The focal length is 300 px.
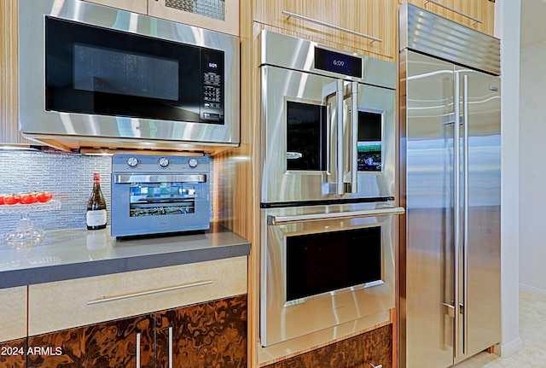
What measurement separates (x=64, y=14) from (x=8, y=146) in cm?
64

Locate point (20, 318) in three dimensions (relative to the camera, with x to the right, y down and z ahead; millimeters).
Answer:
(-772, 413, 922)

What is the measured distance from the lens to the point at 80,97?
3.67 ft

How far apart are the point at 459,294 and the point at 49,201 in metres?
2.18

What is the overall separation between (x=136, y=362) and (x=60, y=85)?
3.35 feet

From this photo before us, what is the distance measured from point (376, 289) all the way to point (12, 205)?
1648 mm

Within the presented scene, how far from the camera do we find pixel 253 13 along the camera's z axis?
127 centimetres

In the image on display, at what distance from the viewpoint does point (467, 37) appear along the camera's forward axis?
1.81 metres

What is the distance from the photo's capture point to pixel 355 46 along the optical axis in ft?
4.91

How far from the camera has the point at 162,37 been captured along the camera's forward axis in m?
1.24

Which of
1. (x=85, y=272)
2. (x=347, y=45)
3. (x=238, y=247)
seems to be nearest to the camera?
(x=85, y=272)

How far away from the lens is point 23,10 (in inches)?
41.0

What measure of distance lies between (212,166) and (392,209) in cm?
106

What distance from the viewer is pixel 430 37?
1670 mm

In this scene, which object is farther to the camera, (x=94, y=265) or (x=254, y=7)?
(x=254, y=7)

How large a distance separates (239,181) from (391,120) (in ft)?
2.75

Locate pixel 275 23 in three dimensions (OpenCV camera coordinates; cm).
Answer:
(1, -69, 130)

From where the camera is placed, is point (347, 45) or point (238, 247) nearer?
point (238, 247)

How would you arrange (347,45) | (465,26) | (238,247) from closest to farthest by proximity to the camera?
(238,247) < (347,45) < (465,26)

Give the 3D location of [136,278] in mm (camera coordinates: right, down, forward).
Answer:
(-487, 337, 1071)

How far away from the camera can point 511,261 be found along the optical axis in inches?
81.2

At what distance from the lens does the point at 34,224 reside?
1459mm

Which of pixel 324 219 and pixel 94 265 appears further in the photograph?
pixel 324 219
